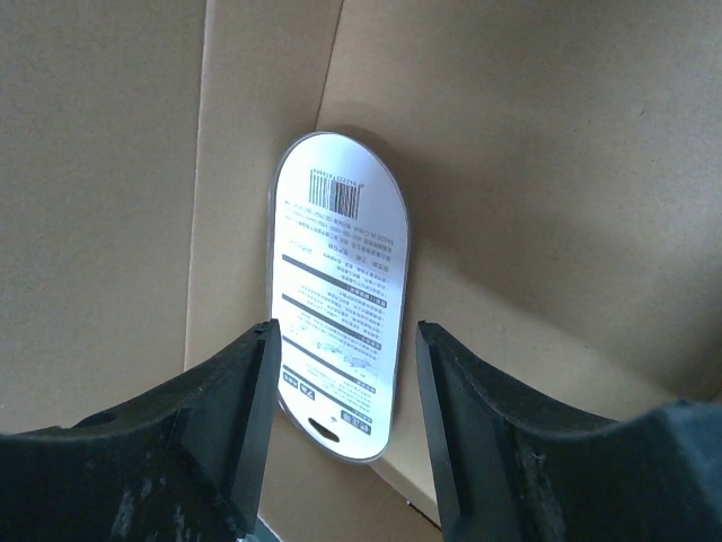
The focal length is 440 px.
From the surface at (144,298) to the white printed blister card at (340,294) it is 7.9 cm.
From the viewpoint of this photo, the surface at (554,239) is 15.3 cm away.
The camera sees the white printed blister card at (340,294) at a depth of 19.5 cm.
